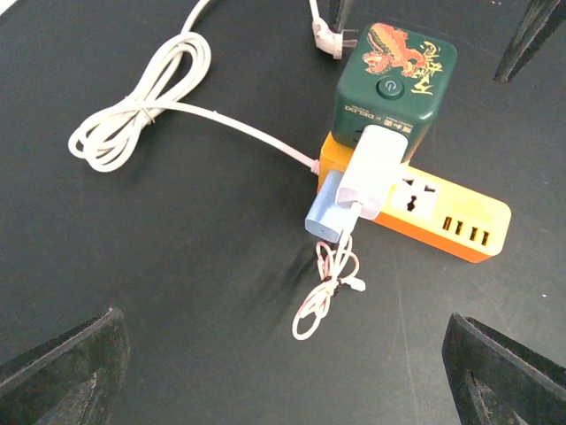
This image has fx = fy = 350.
Seen from the wrist camera, if the gripper carried a box over to the plug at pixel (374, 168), which way would the gripper move, left or right? Answer: right
If they were matching objects, which would take up fewer pixels in this wrist-camera shot, the plug or the rectangular orange plastic socket? Answer: the rectangular orange plastic socket
If someone wrongly assumed the rectangular orange plastic socket and the plug were equally far from the camera, would they underestimate or overestimate how big the rectangular orange plastic socket is compared with the plug? Answer: underestimate
